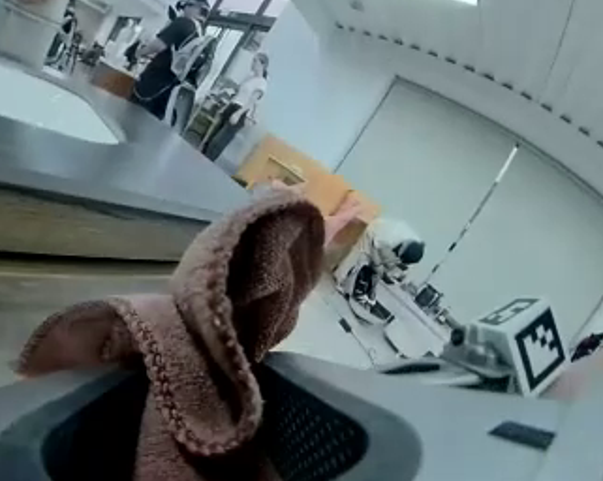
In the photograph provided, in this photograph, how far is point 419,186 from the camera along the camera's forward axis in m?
3.62

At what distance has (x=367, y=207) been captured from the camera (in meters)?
3.16

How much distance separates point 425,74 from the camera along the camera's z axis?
11.527ft

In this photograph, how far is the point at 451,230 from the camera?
3.50 metres

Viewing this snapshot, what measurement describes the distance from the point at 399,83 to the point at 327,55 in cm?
106.1

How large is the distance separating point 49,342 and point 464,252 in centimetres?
389.4

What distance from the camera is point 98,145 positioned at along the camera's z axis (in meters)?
0.20

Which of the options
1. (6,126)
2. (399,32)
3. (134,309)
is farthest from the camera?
(399,32)

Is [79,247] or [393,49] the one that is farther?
[393,49]

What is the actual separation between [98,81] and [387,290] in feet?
11.39

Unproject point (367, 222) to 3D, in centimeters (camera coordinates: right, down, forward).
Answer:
(69.9, -18.4, 315.4)

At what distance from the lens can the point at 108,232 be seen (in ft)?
0.57

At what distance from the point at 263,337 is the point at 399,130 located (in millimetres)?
4081

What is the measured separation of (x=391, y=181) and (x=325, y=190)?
1109 mm

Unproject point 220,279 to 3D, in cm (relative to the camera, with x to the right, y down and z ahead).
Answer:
(-2.4, 1.2, 8.5)

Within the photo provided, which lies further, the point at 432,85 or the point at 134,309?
the point at 432,85

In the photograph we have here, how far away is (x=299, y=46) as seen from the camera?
12.412ft

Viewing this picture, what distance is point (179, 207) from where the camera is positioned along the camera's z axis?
0.21 meters

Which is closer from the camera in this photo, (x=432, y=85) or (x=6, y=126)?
(x=6, y=126)

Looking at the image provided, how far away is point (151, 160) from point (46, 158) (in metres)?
0.13

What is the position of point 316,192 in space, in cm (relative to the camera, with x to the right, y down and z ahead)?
(16.9, -50.7, 310.3)

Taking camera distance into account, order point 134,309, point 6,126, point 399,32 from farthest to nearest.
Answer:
1. point 399,32
2. point 6,126
3. point 134,309

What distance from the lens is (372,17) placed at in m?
3.15
